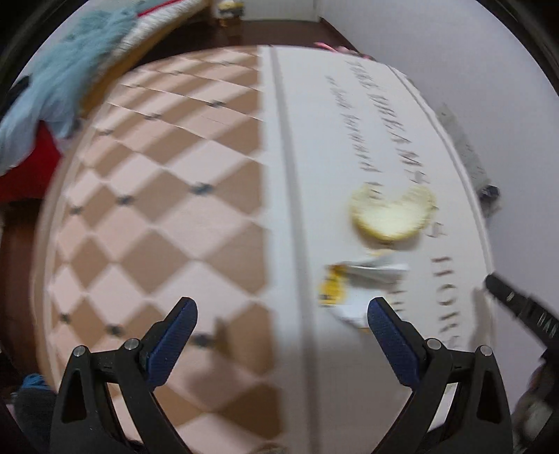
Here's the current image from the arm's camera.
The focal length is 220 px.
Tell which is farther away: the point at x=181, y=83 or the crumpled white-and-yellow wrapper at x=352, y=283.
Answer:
the point at x=181, y=83
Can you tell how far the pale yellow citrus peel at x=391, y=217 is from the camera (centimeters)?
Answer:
15.9 centimeters
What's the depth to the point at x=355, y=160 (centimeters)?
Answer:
18.9 centimeters
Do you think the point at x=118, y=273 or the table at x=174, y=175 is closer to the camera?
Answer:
the point at x=118, y=273
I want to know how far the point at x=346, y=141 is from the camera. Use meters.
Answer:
0.196 meters
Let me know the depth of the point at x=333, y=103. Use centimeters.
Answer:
21.6 centimeters
